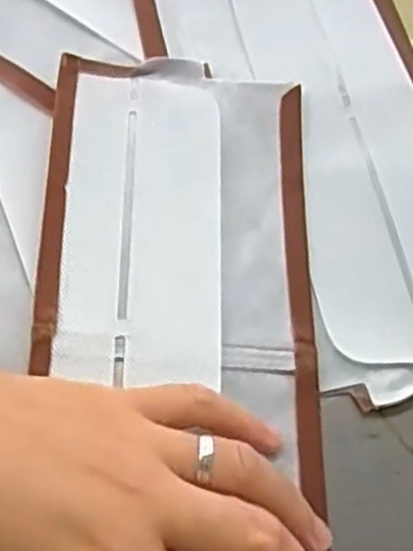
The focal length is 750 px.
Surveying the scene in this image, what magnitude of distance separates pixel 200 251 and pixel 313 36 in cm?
12.0

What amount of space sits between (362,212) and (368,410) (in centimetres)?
7.8

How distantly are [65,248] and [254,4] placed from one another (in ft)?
0.491

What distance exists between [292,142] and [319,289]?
2.53 inches

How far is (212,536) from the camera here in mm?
231

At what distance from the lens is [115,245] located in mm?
292

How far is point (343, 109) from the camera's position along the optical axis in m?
0.325

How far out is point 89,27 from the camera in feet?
1.088

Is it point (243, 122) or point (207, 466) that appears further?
point (243, 122)

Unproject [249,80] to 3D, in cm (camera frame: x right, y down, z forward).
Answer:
(1.9, -8.6, 32.5)

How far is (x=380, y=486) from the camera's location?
0.282m

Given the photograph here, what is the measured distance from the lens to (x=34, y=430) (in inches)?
9.09

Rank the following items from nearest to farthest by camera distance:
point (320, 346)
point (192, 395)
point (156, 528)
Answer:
1. point (156, 528)
2. point (192, 395)
3. point (320, 346)

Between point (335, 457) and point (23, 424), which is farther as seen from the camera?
point (335, 457)

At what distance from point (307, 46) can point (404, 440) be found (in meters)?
0.170

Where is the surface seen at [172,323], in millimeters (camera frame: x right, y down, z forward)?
(-13, 17, 285)

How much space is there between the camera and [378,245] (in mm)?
311

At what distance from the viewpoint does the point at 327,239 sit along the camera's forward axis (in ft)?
1.015

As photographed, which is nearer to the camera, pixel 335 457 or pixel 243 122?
pixel 335 457

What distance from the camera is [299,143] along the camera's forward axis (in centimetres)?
32.1

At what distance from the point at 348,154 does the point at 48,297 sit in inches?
5.48

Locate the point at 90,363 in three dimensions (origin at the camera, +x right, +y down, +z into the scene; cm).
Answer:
(-4.3, 3.1, 27.8)

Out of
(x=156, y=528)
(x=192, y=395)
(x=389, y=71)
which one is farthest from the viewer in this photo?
(x=389, y=71)
